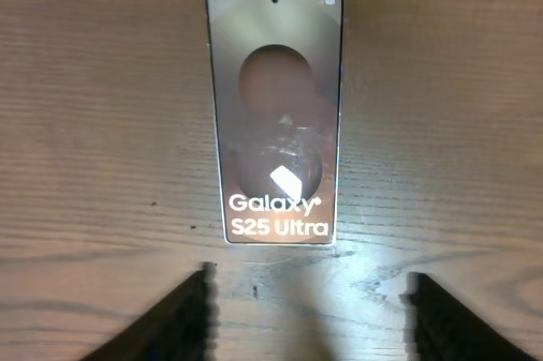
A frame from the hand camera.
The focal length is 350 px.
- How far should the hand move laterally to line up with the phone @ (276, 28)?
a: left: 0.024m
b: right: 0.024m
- a: left: 0.024m
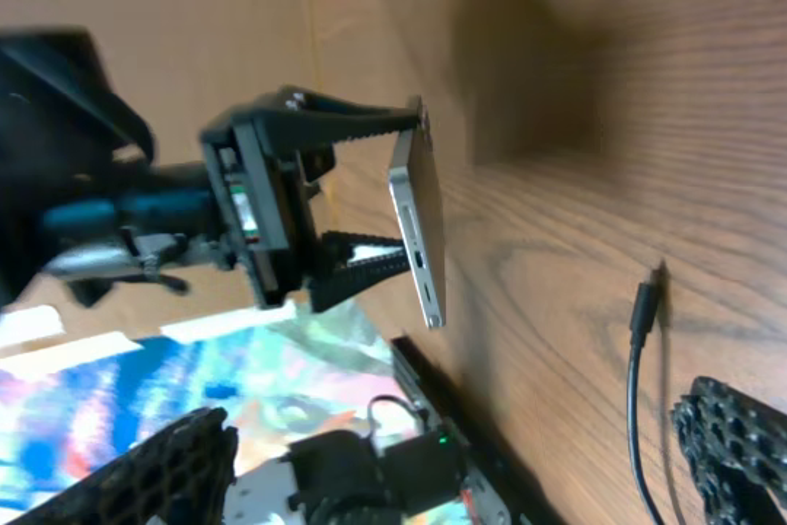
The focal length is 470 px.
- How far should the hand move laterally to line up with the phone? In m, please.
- Left: 0.010m
